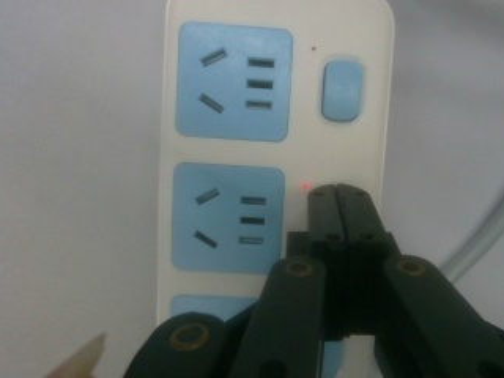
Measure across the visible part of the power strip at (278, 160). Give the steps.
Actual size ~ 6.9 cm
Endpoints: (162, 158), (382, 163)
Size in pixels = sqrt((382 - 162)**2 + (163 - 158)**2) = 220 px
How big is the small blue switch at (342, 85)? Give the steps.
Actual size ~ 1.9 cm
Endpoints: (340, 122), (344, 60)
Size in pixels = sqrt((344 - 340)**2 + (122 - 60)**2) = 62 px
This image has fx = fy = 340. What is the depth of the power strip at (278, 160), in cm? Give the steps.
Distance = focal length * actual size / size in pixels = 340 * 6.9 / 220 = 10.7 cm
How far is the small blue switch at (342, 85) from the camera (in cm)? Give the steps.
Distance = focal length * actual size / size in pixels = 340 * 1.9 / 62 = 10.4 cm
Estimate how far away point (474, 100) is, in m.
0.137
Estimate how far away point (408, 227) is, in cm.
14.0
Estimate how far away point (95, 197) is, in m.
0.134
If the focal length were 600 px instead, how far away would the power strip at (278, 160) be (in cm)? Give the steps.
Distance = focal length * actual size / size in pixels = 600 * 6.9 / 220 = 18.8 cm
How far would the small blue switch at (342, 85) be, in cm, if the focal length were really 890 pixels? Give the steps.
Distance = focal length * actual size / size in pixels = 890 * 1.9 / 62 = 27.3 cm
